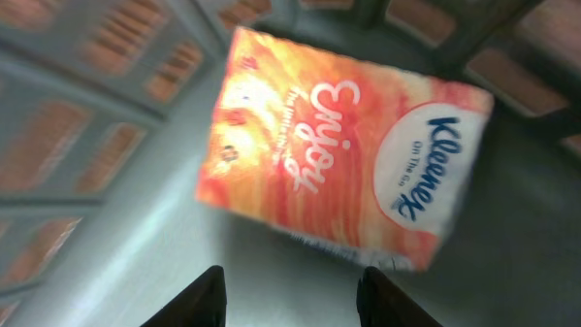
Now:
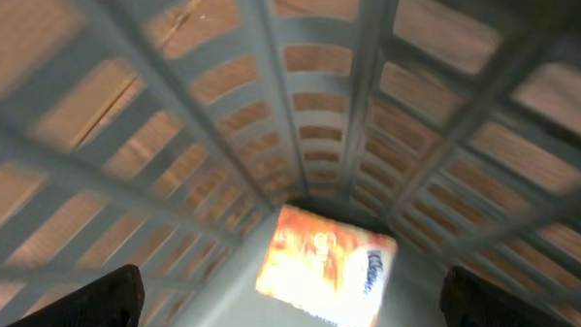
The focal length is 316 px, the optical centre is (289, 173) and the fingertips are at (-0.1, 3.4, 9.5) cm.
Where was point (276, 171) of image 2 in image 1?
out of view
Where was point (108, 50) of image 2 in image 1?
out of view
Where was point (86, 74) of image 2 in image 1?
out of view
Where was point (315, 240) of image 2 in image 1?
[314, 100]
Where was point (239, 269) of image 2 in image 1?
[164, 174]
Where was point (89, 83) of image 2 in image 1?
out of view
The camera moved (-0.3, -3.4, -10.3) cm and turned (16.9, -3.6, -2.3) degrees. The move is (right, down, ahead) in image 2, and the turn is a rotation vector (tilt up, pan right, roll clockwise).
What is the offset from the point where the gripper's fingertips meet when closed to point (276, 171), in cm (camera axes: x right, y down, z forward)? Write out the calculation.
Same point in image 1: out of view, so can't triangulate
Depth by eye ≈ 17.6 cm
Right of the camera = (x - centre x) · depth / focal length = (276 - 289) · 17.6 / 316 = -0.7 cm
Down from the camera = (y - centre y) · depth / focal length = (171 - 173) · 17.6 / 316 = -0.1 cm
From the fingertips = (right, down, depth) - fingertips = (-0.7, -0.1, 17.6) - (-0.1, 3.4, 9.5) = (-0.6, -3.5, 8.1) cm
Between the fingers? no
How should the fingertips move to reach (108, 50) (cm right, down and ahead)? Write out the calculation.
Same point in image 1: out of view, so can't triangulate
Depth by eye ≈ 7.7 cm
Right of the camera = (x - centre x) · depth / focal length = (108 - 289) · 7.7 / 316 = -4.4 cm
Down from the camera = (y - centre y) · depth / focal length = (50 - 173) · 7.7 / 316 = -3.0 cm
From the fingertips = (right, down, depth) - fingertips = (-4.4, -3.0, 7.7) - (-0.1, 3.4, 9.5) = (-4.3, -6.4, -1.8) cm
Between the fingers? no
